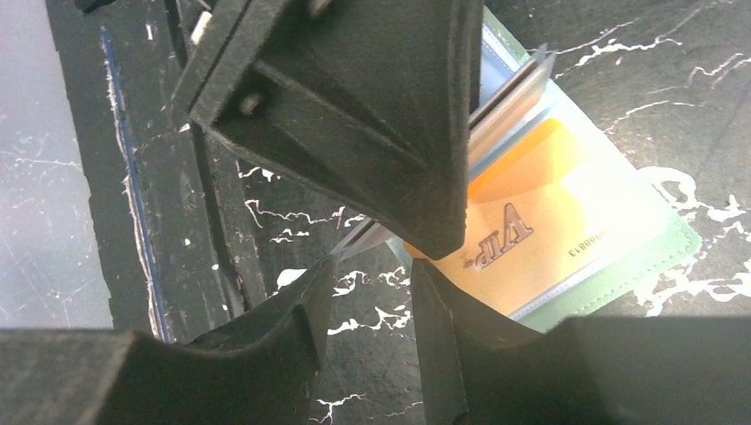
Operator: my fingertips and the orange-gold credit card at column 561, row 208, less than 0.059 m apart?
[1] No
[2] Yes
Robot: 1
